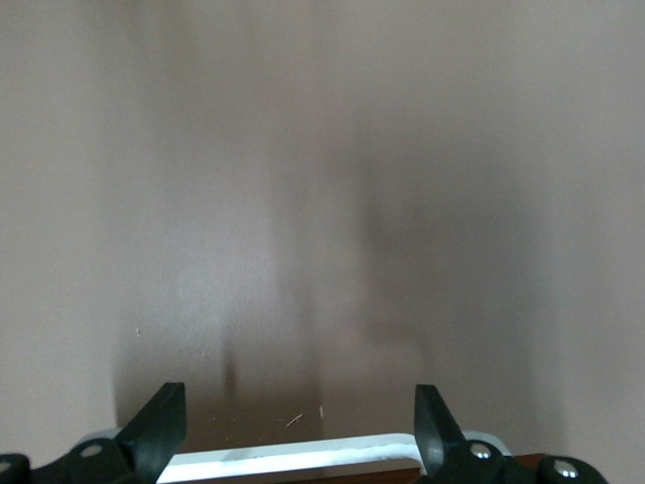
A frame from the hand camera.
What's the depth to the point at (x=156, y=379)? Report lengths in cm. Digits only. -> 32.0
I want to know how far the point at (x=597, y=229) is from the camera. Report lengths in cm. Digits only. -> 34.3
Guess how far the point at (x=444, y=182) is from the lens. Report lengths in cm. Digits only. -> 33.4
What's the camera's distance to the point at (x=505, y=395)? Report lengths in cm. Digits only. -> 33.9
